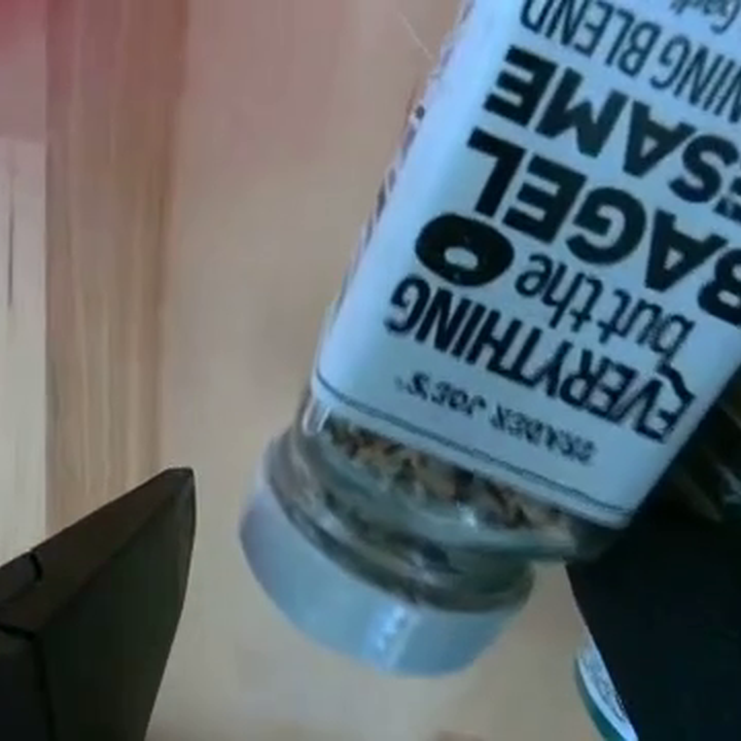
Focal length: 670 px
> To aim at the bottle @ (649, 145), where should the TCP go, across and up or down? Answer in a sentence.
Shift it 20 millimeters right and 55 millimeters up.
